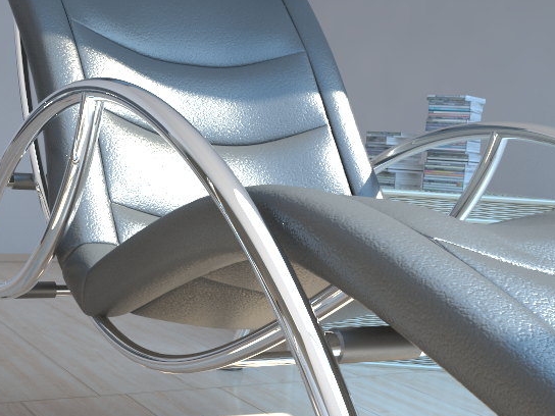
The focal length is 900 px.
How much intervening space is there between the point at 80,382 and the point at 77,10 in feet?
3.03

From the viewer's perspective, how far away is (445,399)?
2296mm

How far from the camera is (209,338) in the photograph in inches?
111

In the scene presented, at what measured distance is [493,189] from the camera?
3.64 meters

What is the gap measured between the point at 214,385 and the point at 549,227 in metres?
1.31

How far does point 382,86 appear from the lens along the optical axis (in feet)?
14.0

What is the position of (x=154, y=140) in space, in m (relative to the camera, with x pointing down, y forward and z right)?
(-0.12, 1.66, -0.23)

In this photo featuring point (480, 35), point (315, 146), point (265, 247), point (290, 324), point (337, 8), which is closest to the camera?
point (290, 324)

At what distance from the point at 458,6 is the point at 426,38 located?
215 millimetres

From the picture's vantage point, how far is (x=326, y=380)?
734mm

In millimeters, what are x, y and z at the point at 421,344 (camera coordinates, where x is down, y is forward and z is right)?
(108, 716, 114)

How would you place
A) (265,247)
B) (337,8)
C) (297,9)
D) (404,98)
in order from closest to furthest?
(265,247) → (297,9) → (404,98) → (337,8)

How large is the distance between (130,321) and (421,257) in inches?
92.5

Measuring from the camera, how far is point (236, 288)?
124 centimetres

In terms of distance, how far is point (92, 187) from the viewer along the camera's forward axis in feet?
4.91

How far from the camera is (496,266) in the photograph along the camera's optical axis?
80 centimetres

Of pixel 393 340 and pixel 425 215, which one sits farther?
pixel 425 215

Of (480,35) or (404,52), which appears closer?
(480,35)

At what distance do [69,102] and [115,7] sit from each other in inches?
22.7

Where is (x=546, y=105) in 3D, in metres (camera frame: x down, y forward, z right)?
(-0.38, 3.43, 0.99)

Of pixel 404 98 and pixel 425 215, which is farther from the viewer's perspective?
pixel 404 98

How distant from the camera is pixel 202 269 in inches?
43.1

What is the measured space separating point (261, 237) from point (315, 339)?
121mm
